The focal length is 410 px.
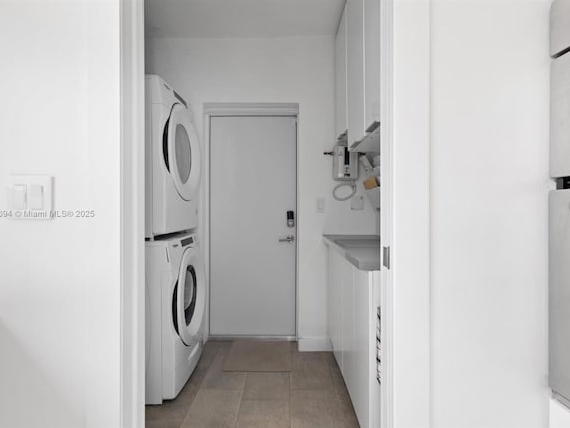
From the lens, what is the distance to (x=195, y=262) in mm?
2788

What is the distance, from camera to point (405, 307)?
1.12 meters

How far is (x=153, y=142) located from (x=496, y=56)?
1749 millimetres

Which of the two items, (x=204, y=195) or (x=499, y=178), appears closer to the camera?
(x=499, y=178)

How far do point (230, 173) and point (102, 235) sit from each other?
100.0 inches

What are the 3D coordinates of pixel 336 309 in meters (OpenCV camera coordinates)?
(0.35, 0.64, 2.75)

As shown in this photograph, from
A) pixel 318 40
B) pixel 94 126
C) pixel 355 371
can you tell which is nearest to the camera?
pixel 94 126

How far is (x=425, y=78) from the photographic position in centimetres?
113

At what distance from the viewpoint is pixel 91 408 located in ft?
3.68

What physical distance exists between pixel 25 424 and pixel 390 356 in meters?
1.04

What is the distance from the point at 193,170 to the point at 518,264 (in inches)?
86.6

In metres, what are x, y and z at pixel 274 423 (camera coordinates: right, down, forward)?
(-0.05, 1.08, 2.13)

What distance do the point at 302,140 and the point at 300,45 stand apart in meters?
0.77

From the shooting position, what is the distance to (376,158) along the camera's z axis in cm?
298

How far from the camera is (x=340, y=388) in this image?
8.46 ft

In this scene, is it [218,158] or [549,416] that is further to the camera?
[218,158]

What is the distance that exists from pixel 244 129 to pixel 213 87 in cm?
43

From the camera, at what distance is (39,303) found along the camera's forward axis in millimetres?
1153

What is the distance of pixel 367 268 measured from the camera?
1.77 meters

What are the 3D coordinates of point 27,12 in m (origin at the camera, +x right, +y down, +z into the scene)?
(-0.72, -0.56, 1.15)

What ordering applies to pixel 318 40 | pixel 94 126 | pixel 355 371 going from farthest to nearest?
pixel 318 40, pixel 355 371, pixel 94 126

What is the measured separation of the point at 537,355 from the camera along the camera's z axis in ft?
3.80
